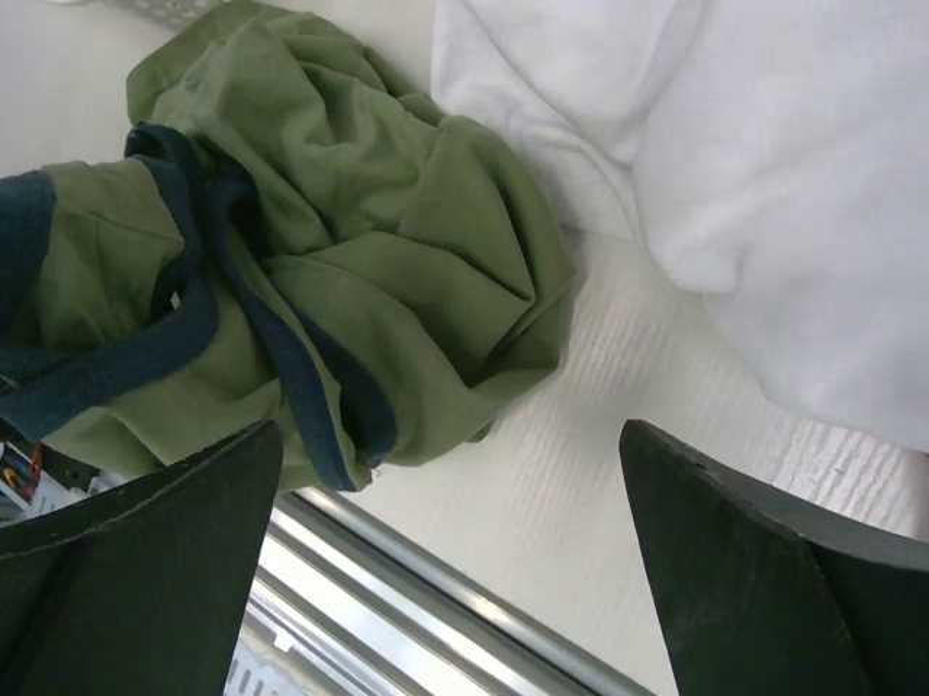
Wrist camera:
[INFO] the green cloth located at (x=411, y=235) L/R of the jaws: Left.
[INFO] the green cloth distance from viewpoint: 9 inches.
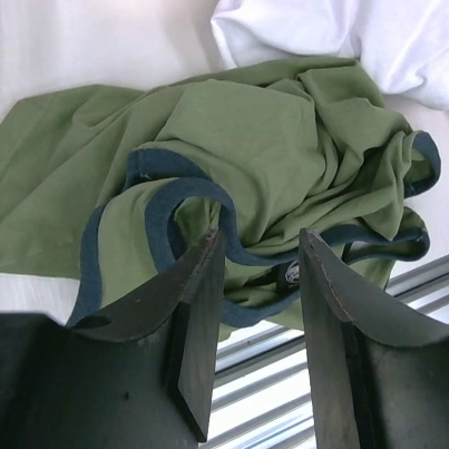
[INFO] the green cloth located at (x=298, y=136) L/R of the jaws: Right.
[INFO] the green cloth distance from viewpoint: 13 inches.
